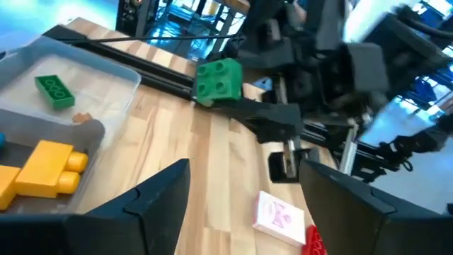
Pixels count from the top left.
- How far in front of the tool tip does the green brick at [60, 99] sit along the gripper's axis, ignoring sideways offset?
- 0.266 meters.
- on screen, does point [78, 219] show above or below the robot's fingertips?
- Below.
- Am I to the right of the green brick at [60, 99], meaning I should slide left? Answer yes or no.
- Yes.
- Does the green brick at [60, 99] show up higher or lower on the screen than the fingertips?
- Higher.
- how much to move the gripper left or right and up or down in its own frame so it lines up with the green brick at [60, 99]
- Left by 0.283 meters and down by 0.024 meters.
